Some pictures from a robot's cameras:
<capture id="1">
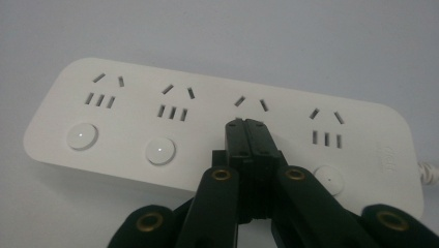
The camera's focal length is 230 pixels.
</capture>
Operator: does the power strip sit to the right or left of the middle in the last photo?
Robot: Left.
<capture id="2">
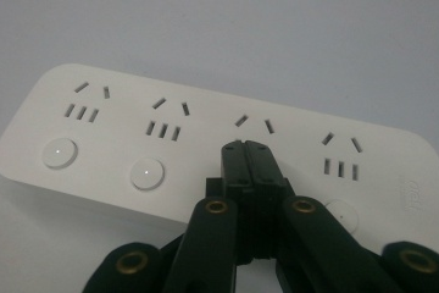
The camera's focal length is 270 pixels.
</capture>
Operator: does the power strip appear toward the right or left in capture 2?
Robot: Left.
